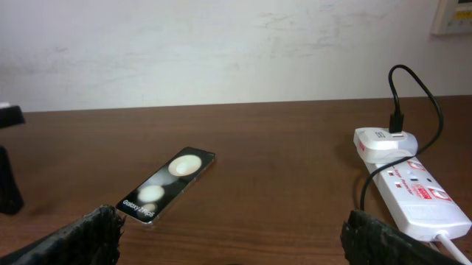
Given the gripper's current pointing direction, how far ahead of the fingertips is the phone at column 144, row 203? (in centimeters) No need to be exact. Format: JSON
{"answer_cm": 19}

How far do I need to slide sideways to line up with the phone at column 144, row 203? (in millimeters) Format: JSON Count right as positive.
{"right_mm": -127}

